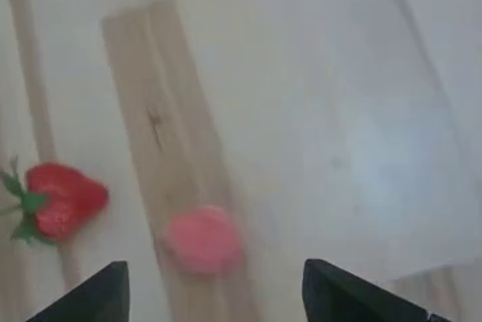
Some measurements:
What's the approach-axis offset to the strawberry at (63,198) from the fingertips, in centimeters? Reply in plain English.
The along-axis distance from the fingertips to the strawberry at (63,198) works out to 6.7 centimeters.
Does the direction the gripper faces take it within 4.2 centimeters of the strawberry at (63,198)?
no
